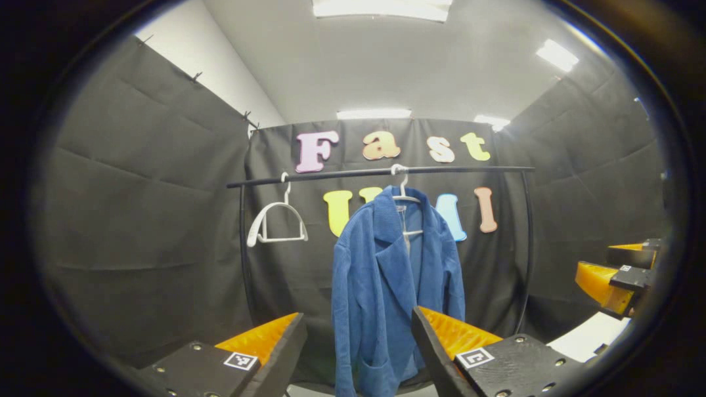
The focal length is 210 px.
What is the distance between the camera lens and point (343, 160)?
0.595m

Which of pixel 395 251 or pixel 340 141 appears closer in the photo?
pixel 395 251

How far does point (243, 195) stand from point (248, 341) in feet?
0.734

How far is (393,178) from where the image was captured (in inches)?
22.13

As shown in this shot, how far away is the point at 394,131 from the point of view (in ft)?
2.014

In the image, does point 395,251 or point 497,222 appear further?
point 497,222

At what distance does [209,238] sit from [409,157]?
23.61 inches

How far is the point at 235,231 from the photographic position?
503mm

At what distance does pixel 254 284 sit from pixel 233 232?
0.177 meters

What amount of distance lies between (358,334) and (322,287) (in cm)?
36.3

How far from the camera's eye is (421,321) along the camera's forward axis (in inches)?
4.07

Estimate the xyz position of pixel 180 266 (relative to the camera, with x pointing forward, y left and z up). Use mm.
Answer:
(316, 375, -162)

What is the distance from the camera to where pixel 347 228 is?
7.21 inches

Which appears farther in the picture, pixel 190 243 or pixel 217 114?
pixel 217 114

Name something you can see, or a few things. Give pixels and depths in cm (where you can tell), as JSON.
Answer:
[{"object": "black rail", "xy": [359, 173], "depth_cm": 24.7}, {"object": "blue jacket", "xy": [391, 296], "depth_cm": 19.2}, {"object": "bare white hanger", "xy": [277, 221]}]

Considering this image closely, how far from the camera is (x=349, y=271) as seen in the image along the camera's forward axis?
0.584 ft

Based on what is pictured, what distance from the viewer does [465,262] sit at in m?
0.531

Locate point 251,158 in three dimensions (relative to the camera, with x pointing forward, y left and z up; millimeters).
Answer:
(576, 306, 141)
